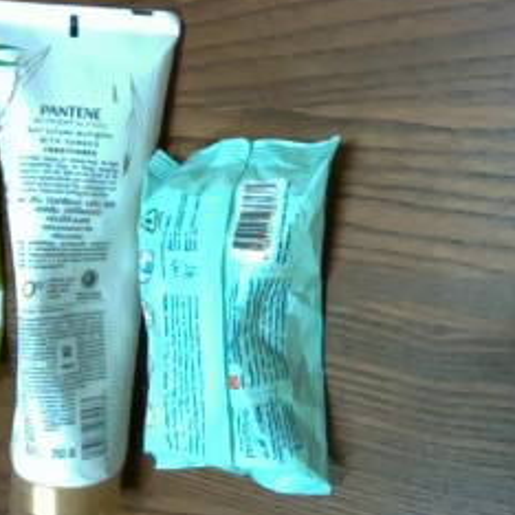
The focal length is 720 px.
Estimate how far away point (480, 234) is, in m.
0.233
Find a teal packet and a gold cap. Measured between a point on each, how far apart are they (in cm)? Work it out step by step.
Teal packet: pixel (232, 203), depth: about 24.5 cm
Gold cap: pixel (60, 513), depth: about 29.3 cm
Gap in the image plane: about 13.7 cm
Depth gap = 29.3 - 24.5 = 4.8 cm
Distance = sqrt(gap in the image plane^2 + depth gap^2) = sqrt(13.7^2 + 4.8^2) = 14.5 cm
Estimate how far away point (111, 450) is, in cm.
29.7
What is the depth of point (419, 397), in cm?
25.4
